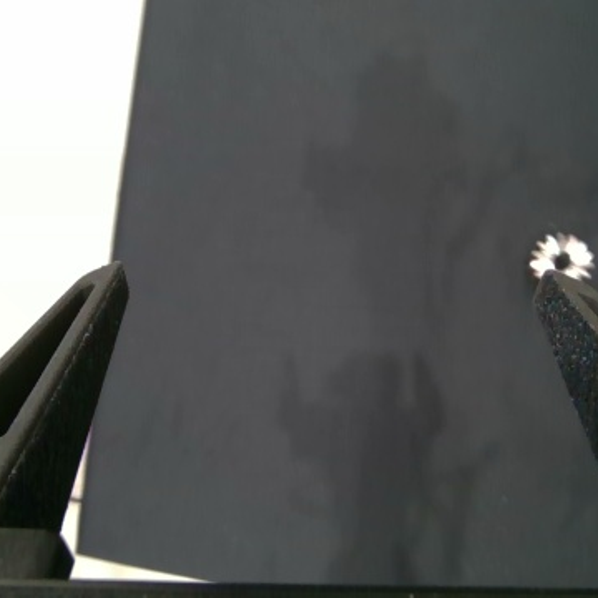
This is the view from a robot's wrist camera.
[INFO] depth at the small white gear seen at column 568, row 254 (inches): 16.0
